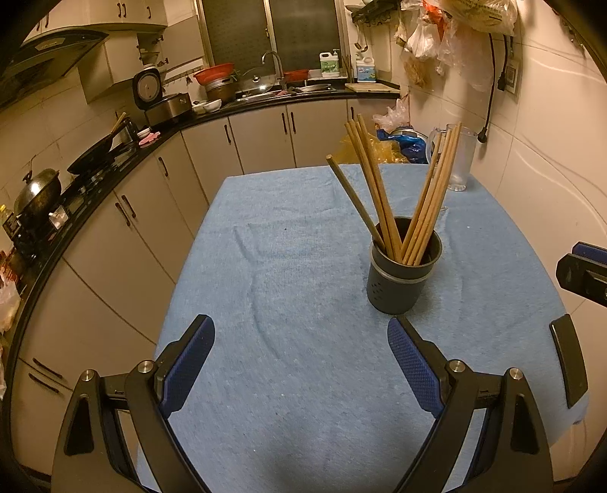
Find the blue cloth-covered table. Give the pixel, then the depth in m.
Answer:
[288, 273], 0.366 m

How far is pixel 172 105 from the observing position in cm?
109.9

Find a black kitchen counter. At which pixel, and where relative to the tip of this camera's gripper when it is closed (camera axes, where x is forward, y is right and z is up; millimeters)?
(114, 159), offset (792, -1070, 562)

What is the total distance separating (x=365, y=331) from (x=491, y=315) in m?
0.21

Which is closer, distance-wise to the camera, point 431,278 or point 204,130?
point 431,278

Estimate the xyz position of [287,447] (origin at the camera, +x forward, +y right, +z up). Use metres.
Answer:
(0.191, -0.017, -0.217)

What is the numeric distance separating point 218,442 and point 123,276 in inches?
34.46

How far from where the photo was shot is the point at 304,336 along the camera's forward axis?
0.29 metres

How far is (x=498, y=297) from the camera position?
278 mm

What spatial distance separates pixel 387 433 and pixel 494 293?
0.910 feet

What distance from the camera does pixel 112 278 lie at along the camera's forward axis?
0.70 meters

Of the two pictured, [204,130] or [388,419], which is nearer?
[388,419]

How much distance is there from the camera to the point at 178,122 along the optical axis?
121.6 centimetres

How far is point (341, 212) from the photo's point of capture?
459 mm

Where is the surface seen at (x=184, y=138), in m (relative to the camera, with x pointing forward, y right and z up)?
(1.299, -0.804, 0.774)

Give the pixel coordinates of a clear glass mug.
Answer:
(459,157)

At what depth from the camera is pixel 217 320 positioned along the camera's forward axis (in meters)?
0.32

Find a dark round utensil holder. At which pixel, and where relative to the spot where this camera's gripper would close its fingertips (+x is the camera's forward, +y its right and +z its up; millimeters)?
[403, 273], offset (109, 111, 12)

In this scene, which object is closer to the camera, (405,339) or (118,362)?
(405,339)

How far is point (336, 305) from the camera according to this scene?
31.9 centimetres

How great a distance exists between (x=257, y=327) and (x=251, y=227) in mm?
217
